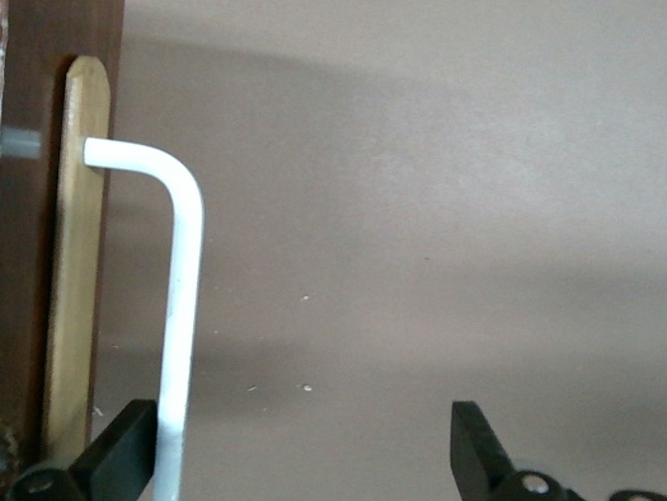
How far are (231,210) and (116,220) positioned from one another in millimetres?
63

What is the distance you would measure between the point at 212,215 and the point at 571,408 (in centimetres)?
25.6

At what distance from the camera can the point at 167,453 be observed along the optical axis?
137 mm

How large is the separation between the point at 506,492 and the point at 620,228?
0.852 feet

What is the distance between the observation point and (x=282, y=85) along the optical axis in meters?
0.274

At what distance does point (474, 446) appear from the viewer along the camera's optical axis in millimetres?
126

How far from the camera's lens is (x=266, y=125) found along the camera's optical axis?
0.276m

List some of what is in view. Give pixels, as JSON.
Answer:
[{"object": "handle bar", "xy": [181, 310]}]

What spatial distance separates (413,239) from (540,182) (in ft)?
0.285

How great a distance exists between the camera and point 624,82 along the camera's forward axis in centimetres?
29.9

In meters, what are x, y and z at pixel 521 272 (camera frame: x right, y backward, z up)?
(0.116, -0.304, -0.014)

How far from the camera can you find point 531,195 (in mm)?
299

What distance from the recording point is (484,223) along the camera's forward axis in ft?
0.976

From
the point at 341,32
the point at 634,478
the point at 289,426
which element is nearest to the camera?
the point at 341,32

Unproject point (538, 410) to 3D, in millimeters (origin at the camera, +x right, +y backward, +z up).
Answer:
(131, -315, -102)

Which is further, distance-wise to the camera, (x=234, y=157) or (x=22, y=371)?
(x=234, y=157)

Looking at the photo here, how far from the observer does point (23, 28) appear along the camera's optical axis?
0.098m

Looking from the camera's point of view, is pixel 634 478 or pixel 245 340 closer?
pixel 245 340
